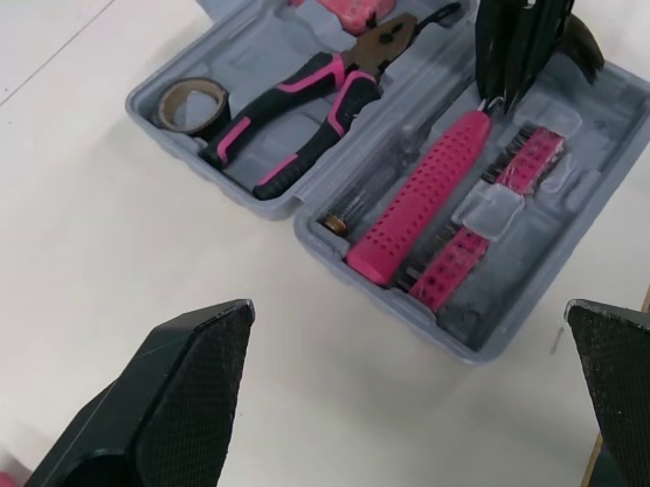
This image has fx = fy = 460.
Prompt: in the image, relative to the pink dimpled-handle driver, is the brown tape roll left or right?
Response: Left

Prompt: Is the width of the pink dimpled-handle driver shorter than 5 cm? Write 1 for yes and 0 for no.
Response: 1

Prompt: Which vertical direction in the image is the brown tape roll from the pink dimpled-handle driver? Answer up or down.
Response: Up

